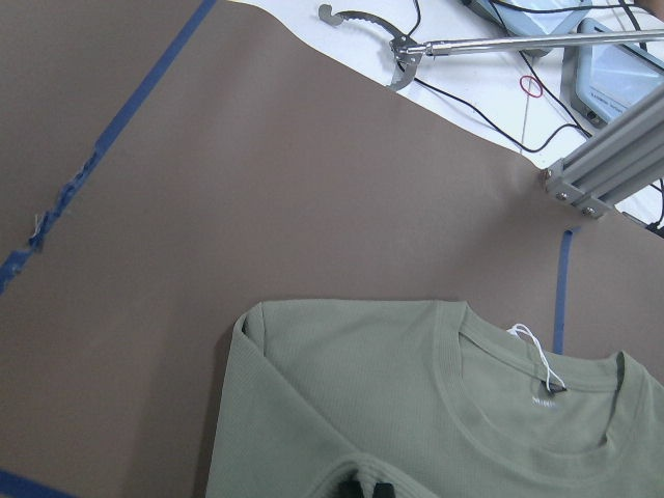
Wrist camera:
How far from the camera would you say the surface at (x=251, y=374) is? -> around 12 in
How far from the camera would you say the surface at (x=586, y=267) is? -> around 18 in
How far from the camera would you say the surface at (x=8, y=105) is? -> around 13 in
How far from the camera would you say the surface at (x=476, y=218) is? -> around 17 in
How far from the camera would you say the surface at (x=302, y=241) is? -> around 15 in
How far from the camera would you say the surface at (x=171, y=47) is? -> around 16 in
